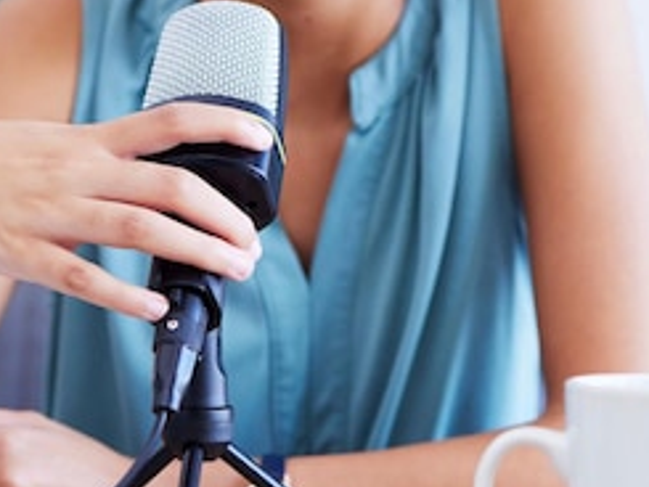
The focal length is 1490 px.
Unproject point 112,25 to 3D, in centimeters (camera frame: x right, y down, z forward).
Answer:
(-21, -21, 145)

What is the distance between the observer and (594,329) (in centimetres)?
111

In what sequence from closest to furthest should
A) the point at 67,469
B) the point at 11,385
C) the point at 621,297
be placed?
1. the point at 67,469
2. the point at 621,297
3. the point at 11,385

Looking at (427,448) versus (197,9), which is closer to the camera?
(197,9)

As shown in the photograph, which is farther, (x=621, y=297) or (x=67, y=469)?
(x=621, y=297)

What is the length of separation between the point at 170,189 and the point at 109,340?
698 millimetres

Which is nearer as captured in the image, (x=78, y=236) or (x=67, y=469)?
(x=78, y=236)

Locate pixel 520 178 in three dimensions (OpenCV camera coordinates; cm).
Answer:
(18, -6, 136)

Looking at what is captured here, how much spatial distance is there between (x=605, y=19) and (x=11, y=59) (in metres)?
0.55

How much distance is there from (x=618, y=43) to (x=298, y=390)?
16.2 inches

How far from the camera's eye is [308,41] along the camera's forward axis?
1.44 m

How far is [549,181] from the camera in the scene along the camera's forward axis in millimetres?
1216

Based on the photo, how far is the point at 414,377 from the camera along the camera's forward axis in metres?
1.36

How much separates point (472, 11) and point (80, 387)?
1.69 ft

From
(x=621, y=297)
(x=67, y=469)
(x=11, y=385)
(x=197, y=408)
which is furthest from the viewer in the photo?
(x=11, y=385)

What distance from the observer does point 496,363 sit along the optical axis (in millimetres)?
1370

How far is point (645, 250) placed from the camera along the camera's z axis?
1.14 meters

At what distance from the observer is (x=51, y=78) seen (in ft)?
4.67

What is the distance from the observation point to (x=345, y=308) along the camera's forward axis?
1.35 m

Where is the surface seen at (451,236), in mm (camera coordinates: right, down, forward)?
(116, -6, 1374)

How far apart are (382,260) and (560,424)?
14.3 inches

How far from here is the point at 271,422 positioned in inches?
52.3

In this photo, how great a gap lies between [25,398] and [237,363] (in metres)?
0.20
